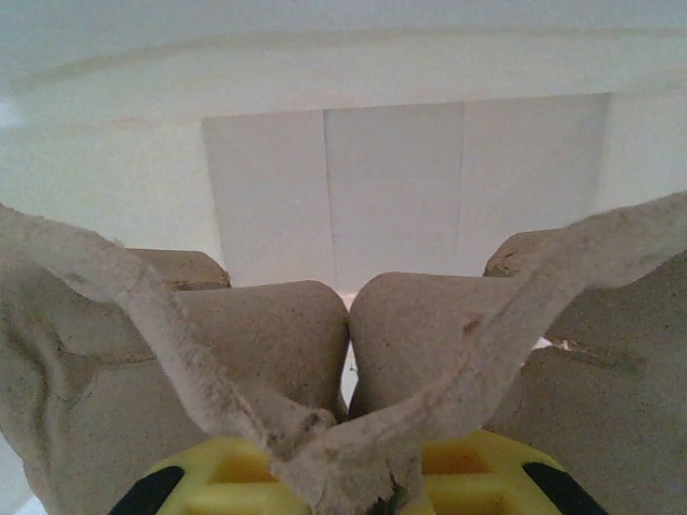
| camera depth of the spot at (245, 460) | 6.4cm |
| measured depth of the spot at (229, 337) | 7.1cm |
| the spot at (507, 178) camera depth | 22.9cm |
| the spot at (26, 141) z-depth | 25.3cm |
| Distance (the spot at (26, 141), the spot at (5, 352)) | 22.5cm |
| deeper of the spot at (324, 115) and the spot at (5, 352) | the spot at (324, 115) |
| the spot at (83, 138) distance from lens | 25.4cm |
